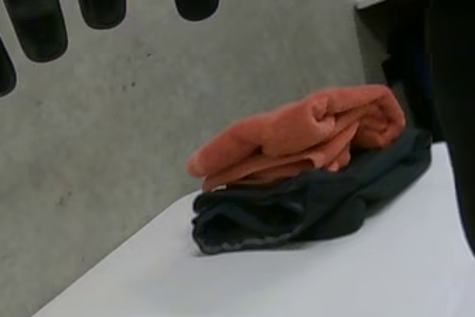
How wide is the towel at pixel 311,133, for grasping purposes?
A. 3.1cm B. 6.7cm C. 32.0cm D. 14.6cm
B

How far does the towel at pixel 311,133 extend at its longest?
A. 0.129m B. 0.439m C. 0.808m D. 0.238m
D

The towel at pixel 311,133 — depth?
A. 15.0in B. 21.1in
B

